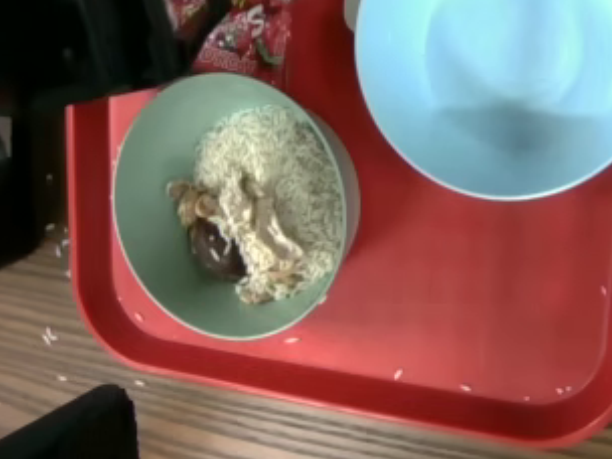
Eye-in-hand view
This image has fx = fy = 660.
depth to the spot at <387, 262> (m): 0.32
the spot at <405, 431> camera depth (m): 0.33
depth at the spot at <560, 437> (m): 0.28
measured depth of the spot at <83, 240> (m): 0.38
